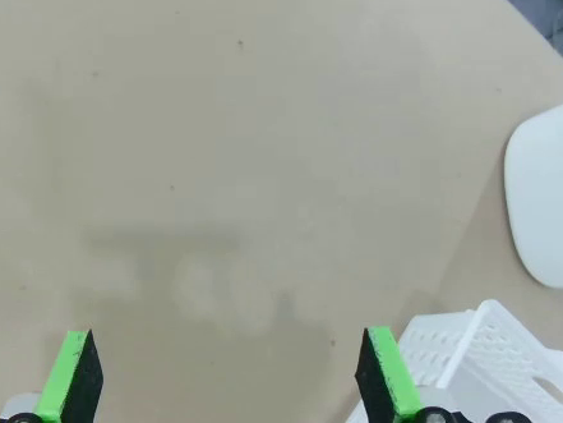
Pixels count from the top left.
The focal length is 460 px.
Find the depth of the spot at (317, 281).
263 mm
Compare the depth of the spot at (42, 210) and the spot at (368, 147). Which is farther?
the spot at (368, 147)
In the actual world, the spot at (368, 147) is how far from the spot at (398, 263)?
74 mm
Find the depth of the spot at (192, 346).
239 mm
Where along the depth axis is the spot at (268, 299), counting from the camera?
254 mm
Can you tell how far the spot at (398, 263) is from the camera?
279 mm
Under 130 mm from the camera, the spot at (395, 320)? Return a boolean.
false
